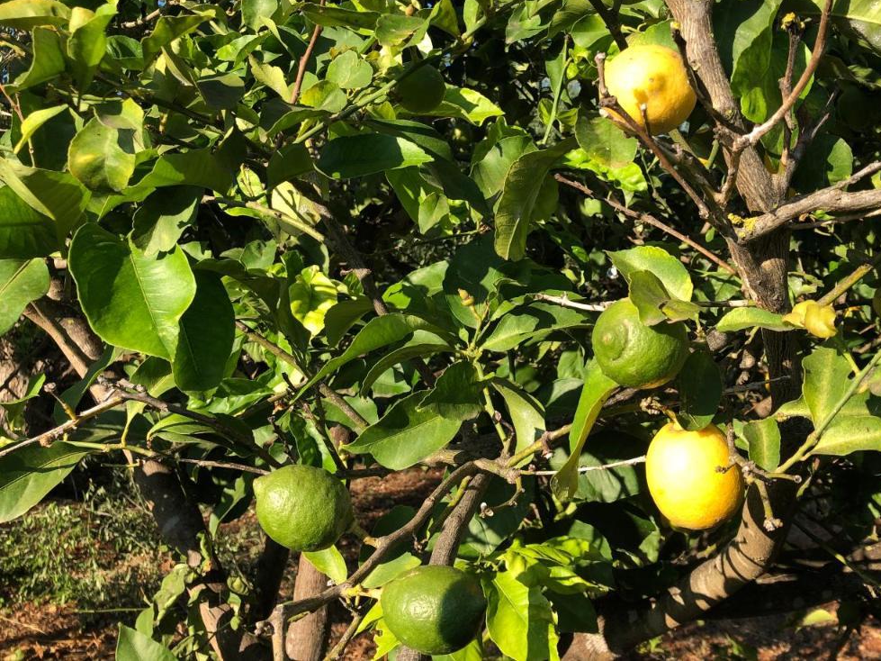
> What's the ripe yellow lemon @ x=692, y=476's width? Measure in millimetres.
Something like 62 millimetres.
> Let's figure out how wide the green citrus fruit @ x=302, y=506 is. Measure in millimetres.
roughly 61 millimetres
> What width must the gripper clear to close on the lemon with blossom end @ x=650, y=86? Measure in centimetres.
6.3 centimetres, roughly.
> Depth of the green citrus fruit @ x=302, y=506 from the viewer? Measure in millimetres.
790 millimetres or so.
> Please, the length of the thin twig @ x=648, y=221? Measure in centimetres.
That's around 15.4 centimetres.
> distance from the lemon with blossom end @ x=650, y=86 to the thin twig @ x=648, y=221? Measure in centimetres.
I'd say 14.4 centimetres.
